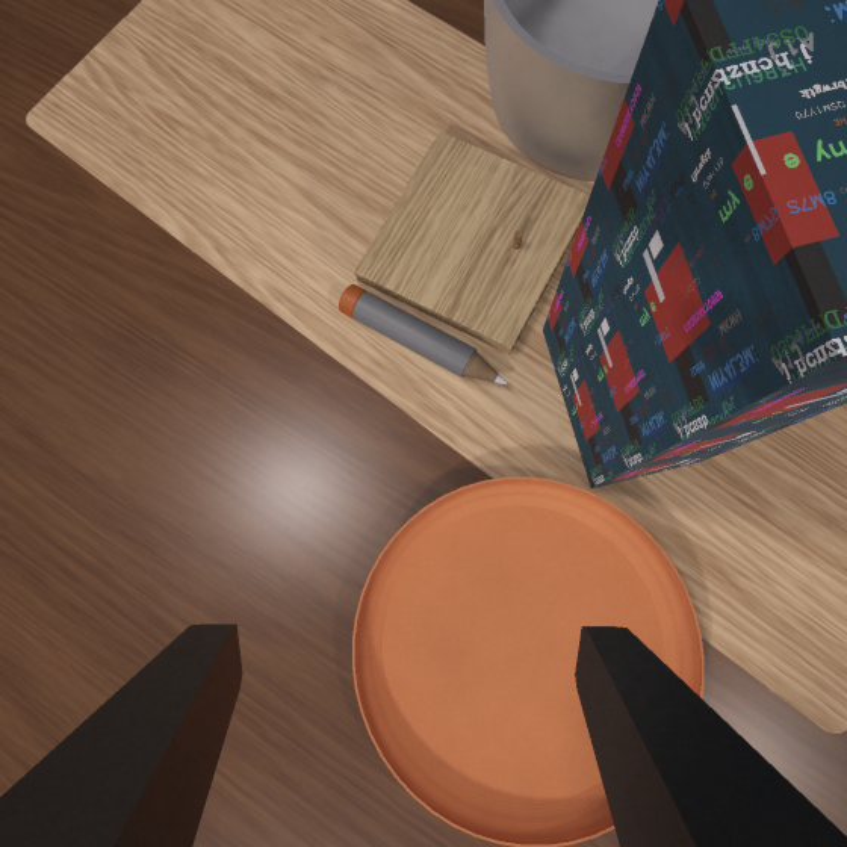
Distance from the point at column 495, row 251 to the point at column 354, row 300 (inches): 3.1 inches
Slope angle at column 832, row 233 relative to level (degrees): 0°
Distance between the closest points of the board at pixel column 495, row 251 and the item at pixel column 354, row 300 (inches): 0.2 inches
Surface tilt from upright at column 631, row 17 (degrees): 90°
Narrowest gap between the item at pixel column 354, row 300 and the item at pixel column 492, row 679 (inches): 1.9 inches
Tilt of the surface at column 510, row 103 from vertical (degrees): 5°
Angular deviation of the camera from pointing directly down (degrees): 13°
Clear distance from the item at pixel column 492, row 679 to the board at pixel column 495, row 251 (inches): 2.6 inches
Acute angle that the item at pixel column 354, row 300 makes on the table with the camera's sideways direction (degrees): 31°
